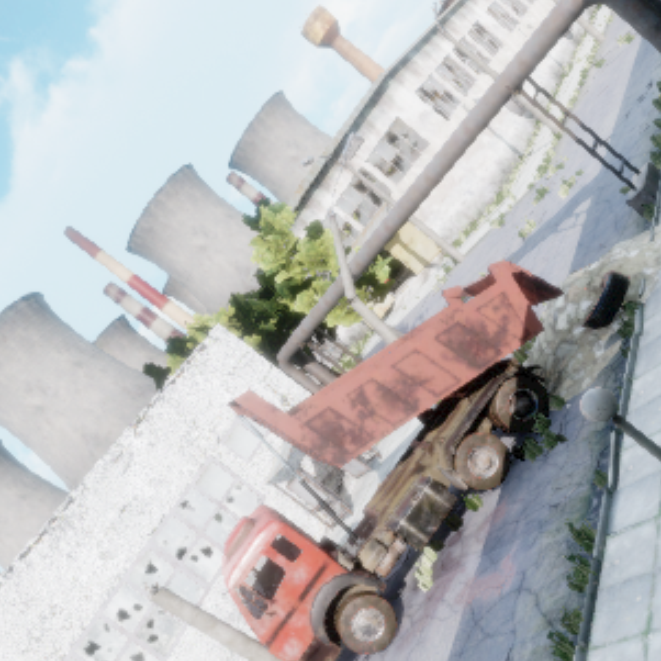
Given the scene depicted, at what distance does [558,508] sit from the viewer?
12703 millimetres

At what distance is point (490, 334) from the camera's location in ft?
51.2

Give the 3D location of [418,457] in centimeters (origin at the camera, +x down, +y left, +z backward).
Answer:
(309, -204, -1644)

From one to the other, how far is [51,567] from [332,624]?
31.0ft

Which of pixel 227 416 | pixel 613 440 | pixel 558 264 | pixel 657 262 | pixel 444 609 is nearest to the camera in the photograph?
pixel 613 440

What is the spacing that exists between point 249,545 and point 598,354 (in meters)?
8.71

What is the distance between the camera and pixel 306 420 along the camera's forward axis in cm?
1460

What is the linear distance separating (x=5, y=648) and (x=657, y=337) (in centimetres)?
1762

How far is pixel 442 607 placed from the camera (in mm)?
13753

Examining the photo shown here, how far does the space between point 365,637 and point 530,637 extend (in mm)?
4799

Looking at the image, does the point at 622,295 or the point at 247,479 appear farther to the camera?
the point at 247,479

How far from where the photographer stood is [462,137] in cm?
2072

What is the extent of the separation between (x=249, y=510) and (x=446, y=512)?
60.7ft

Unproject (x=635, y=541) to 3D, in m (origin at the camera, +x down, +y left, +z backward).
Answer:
(3.15, -4.46, -10.22)

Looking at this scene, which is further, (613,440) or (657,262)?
(657,262)

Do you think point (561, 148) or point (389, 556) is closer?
point (389, 556)

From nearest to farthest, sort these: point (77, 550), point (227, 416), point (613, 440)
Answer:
point (613, 440)
point (77, 550)
point (227, 416)

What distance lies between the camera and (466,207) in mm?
46192

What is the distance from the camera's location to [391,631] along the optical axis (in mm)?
14495

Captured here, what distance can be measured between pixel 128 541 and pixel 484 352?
12588mm

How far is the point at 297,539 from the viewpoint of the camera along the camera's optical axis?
14.3m

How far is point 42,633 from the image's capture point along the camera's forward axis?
60.0 feet

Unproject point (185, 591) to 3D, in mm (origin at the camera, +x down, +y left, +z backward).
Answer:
(11394, 6307, -29047)
